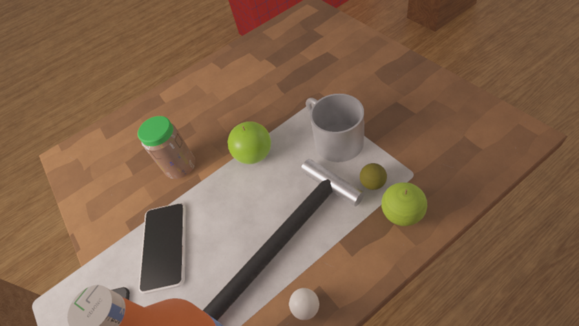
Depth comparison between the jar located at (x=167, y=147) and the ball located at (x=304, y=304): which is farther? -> the jar
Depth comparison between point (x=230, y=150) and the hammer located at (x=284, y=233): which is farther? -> point (x=230, y=150)
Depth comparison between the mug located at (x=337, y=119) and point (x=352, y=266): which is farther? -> the mug located at (x=337, y=119)
